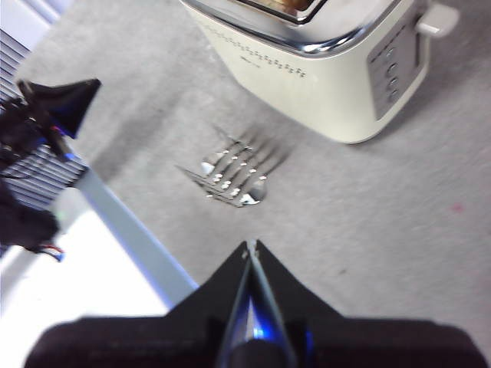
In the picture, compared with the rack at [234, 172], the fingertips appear lower.
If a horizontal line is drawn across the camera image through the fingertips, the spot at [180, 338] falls below it.
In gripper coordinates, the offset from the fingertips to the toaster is 57 millimetres to the right, 61 millimetres up and 195 millimetres forward.
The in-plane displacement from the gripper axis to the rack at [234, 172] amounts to 24 millimetres to the left and 89 millimetres down.
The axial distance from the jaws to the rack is 351 millimetres.
